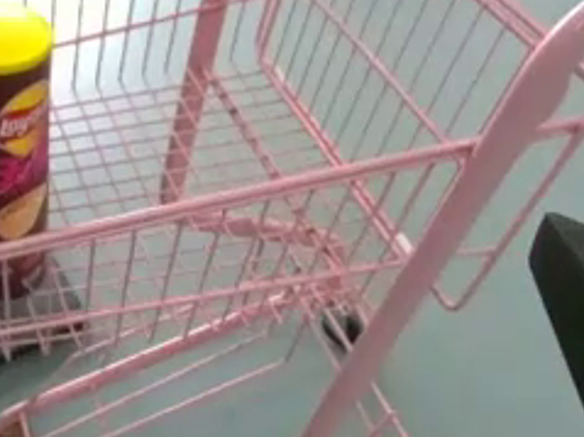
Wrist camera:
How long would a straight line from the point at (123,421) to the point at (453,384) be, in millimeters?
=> 505 mm
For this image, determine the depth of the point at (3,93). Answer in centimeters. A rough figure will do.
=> 44 cm
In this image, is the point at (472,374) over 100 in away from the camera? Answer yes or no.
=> no
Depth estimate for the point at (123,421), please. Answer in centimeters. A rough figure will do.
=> 116 cm
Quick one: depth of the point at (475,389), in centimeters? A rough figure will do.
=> 127 cm
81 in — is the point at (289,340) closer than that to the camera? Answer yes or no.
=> yes
